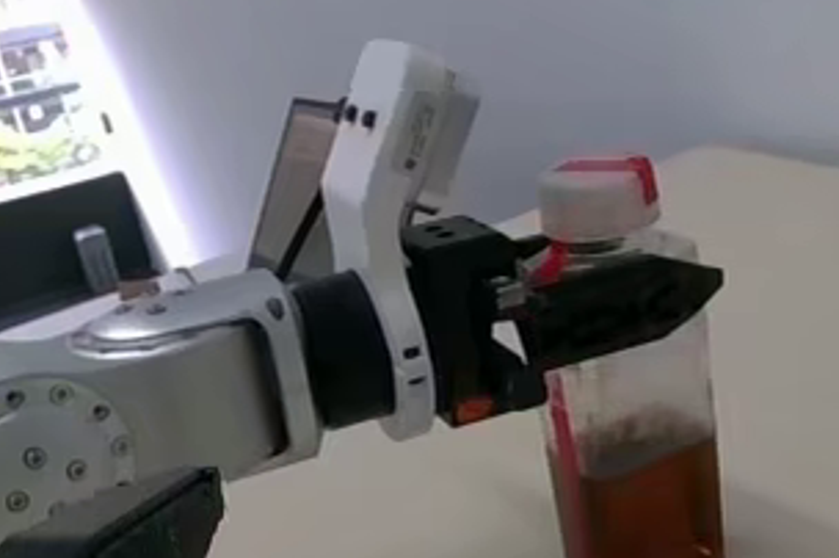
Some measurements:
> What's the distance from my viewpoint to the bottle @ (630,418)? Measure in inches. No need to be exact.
14 inches
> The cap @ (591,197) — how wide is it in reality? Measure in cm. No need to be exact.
4 centimetres
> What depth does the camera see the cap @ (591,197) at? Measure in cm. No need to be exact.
35 centimetres
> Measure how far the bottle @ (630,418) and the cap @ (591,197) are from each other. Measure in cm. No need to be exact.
7 centimetres
